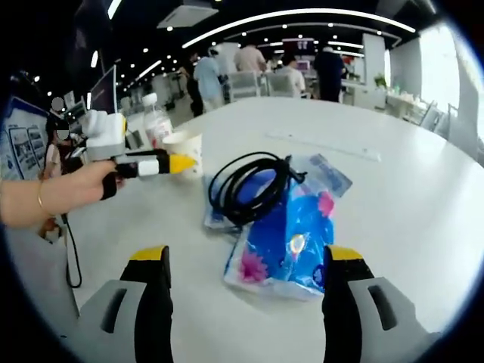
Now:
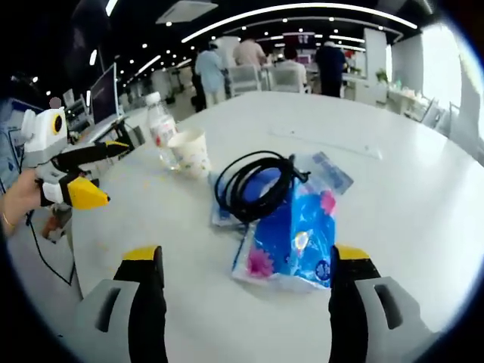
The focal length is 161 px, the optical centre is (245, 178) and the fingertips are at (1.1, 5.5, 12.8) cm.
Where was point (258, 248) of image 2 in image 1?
[251, 252]
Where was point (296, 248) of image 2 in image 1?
[291, 252]
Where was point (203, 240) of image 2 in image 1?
[195, 243]
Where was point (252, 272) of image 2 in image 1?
[244, 277]
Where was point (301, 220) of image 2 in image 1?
[297, 222]
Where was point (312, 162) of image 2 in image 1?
[309, 164]
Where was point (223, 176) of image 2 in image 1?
[217, 178]
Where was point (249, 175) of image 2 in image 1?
[245, 177]
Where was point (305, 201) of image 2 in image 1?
[302, 203]
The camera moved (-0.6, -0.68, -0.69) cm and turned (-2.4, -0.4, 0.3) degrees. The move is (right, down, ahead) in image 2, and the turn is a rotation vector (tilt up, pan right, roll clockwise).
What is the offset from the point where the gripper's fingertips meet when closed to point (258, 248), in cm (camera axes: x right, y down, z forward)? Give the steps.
Match in image 1: (251, 252)
Lens distortion: small
Without the rotation = (251, 252) rotated by (2.4, 0.4, -0.3) degrees = (252, 244)
Parallax in x = 252 - 258 = -6 px, too small to triangulate
Depth by eye: about 15.4 cm
Right of the camera: about 1.3 cm
Down from the camera: about 7.2 cm
Offset = (right, down, depth) - fingertips = (1.3, 7.2, 15.4) - (1.1, 5.5, 12.8) = (0.2, 1.7, 2.6) cm
Between the fingers? no
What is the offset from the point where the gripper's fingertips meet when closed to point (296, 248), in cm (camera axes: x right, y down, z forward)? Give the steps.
Match in image 1: (291, 252)
Lens distortion: small
Without the rotation = (291, 252) rotated by (2.4, 0.4, -0.3) degrees = (292, 244)
Parallax in x = 292 - 296 = -4 px, too small to triangulate
Depth by eye: about 12.6 cm
Right of the camera: about 4.5 cm
Down from the camera: about 6.2 cm
Offset = (right, down, depth) - fingertips = (4.5, 6.2, 12.6) - (1.1, 5.5, 12.8) = (3.4, 0.7, -0.2) cm
Between the fingers? maybe
